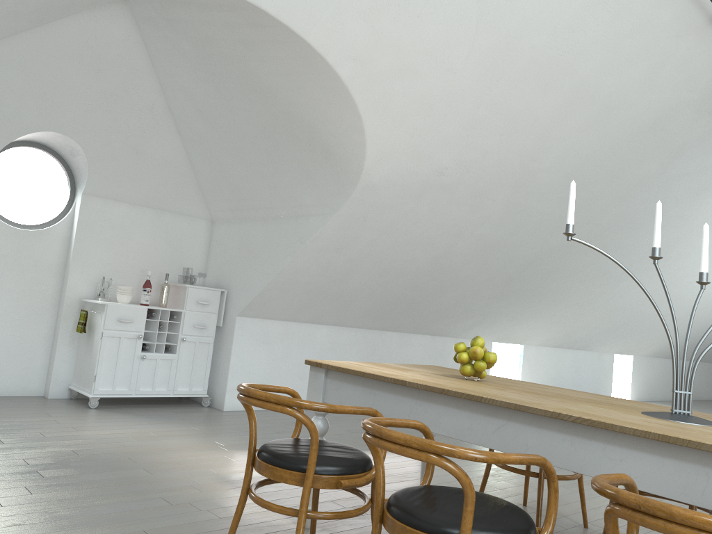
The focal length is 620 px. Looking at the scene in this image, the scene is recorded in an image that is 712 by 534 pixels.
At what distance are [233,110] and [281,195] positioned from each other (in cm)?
93

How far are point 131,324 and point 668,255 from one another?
22.8ft

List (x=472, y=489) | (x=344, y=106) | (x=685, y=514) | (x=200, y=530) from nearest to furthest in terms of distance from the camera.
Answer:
1. (x=685, y=514)
2. (x=472, y=489)
3. (x=200, y=530)
4. (x=344, y=106)

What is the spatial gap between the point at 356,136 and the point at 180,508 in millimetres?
2729

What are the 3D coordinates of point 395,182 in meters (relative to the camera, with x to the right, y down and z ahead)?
(0.33, -0.54, 5.07)

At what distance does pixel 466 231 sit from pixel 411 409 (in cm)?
372

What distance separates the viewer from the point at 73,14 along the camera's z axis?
177 inches

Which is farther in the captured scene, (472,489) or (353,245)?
(353,245)

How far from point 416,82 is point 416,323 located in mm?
3936

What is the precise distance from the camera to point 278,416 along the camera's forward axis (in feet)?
19.6

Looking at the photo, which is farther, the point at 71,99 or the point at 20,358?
the point at 20,358

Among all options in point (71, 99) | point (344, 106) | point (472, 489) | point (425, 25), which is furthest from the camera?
point (71, 99)

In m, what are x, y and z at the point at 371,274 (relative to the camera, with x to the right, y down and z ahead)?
(0.16, 0.26, 6.19)

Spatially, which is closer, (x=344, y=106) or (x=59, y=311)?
(x=344, y=106)

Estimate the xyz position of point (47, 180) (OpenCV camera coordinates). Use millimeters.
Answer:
(-17505, -3864, 34987)

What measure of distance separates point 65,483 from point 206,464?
92 centimetres

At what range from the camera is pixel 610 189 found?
636 cm

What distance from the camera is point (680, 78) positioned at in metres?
5.18

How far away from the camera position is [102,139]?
536 cm

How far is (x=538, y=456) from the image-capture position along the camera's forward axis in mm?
1785

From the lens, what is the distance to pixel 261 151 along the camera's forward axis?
525cm

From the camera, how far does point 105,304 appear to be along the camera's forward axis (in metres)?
5.36

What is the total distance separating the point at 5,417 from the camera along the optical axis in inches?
180
